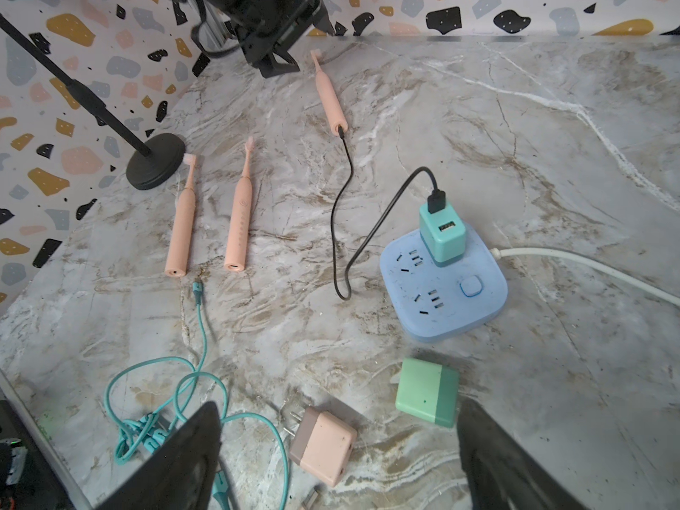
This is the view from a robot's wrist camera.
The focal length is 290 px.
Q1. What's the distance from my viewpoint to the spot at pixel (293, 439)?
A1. 243 mm

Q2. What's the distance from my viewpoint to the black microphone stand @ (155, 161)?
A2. 501 mm

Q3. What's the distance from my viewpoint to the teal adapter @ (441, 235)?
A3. 227 mm

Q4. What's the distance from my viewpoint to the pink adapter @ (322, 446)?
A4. 234 mm

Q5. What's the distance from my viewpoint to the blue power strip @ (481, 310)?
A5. 239 mm

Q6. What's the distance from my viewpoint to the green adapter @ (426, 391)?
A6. 228 mm

